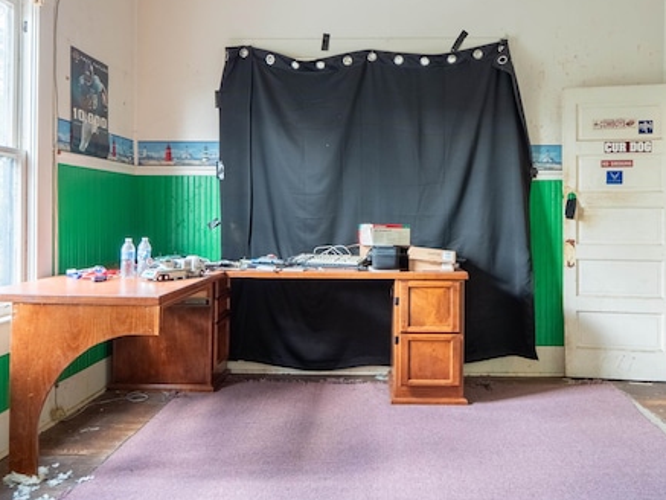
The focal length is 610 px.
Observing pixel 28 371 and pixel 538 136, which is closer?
pixel 28 371

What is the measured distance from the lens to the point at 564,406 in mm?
3716

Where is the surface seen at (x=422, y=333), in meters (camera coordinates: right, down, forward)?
(0.56, 0.52, 3.74)

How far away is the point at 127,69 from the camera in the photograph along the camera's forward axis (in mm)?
4628

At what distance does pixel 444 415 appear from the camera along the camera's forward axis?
11.7 feet

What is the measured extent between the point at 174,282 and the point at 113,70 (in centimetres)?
194

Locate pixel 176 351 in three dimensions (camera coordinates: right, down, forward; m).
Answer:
(-1.05, 0.69, 4.15)

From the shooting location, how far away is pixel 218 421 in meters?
3.49

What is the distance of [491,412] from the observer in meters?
3.62

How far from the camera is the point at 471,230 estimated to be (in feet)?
14.6

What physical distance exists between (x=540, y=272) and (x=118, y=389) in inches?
123

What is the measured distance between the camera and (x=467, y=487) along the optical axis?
2.55 meters

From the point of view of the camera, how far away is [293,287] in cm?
455

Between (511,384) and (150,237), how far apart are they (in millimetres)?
2908

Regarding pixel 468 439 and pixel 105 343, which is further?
pixel 105 343

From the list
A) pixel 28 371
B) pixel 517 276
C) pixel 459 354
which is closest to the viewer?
pixel 28 371

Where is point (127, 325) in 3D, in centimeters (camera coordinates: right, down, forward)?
(-87, 33, 265)

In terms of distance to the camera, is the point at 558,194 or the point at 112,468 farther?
the point at 558,194

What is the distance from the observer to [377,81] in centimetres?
457

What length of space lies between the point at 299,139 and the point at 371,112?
0.56 meters

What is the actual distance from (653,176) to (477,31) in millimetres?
1651

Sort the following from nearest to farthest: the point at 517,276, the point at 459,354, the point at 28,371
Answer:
the point at 28,371, the point at 459,354, the point at 517,276

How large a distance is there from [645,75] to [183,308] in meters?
3.72
